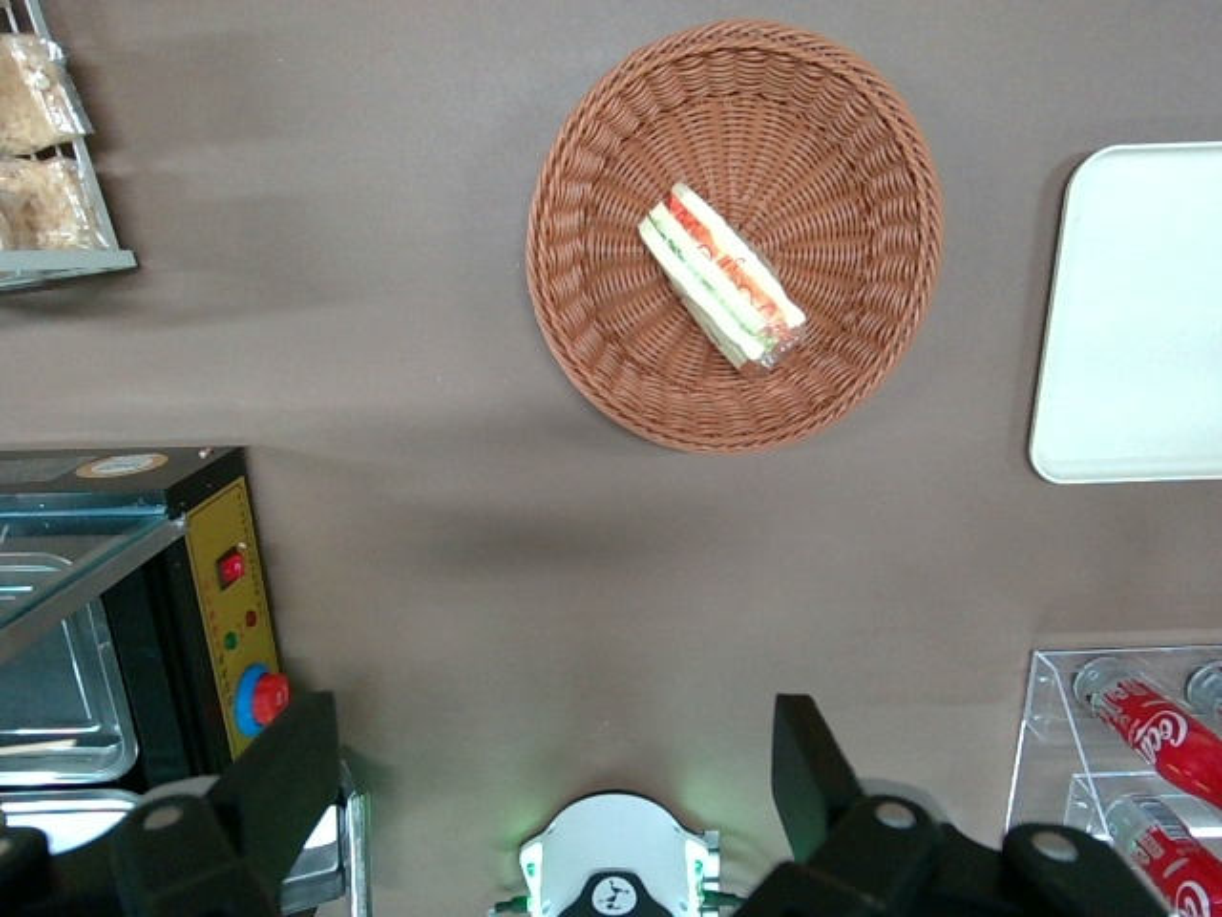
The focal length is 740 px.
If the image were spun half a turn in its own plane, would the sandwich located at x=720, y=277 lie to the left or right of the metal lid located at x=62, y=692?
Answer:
left
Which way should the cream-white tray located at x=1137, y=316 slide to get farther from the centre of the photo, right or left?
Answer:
right
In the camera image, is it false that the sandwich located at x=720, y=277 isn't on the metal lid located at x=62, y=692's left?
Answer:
no
